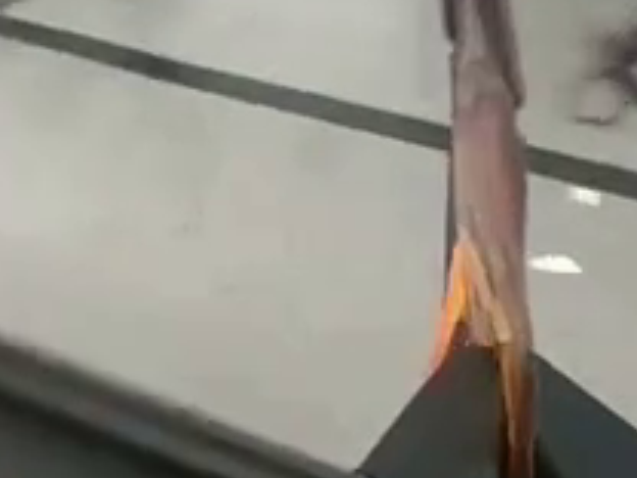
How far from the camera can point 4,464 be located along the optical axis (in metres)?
0.383

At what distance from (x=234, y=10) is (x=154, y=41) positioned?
0.192m

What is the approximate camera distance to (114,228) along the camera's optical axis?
1735mm

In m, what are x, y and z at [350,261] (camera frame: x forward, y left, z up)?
(1.613, -0.056, -0.037)

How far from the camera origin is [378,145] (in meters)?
1.817

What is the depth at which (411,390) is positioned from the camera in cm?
141.8

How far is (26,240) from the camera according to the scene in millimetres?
1741

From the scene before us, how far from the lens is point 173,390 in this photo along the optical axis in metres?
1.469

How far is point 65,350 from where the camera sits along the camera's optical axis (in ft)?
5.097

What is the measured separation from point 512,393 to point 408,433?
1.3 centimetres

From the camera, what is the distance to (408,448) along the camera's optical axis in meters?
0.078

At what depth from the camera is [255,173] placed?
1.800 meters

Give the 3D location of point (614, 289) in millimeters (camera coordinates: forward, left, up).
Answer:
(1499, -458, -78)

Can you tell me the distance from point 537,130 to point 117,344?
82.9cm

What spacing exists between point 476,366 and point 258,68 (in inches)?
77.93

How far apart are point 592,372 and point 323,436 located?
1.290ft

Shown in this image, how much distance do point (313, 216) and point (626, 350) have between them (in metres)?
0.574

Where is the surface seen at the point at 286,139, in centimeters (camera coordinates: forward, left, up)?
(186.3, 5.5, 18.6)
